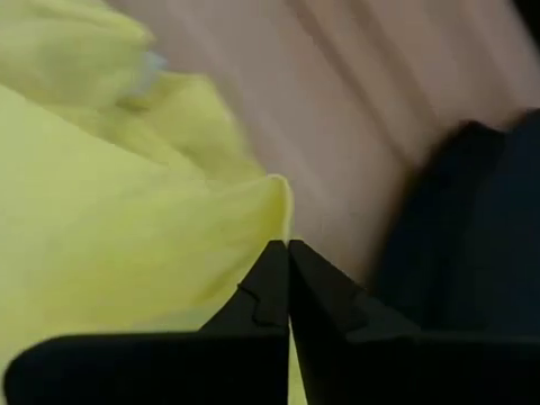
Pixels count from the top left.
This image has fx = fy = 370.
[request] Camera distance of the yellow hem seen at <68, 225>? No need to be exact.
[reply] ~175 mm
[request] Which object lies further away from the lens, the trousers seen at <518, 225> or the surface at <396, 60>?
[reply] the surface at <396, 60>
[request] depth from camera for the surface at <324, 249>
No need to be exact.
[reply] ~257 mm
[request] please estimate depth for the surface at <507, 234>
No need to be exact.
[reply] ~200 mm
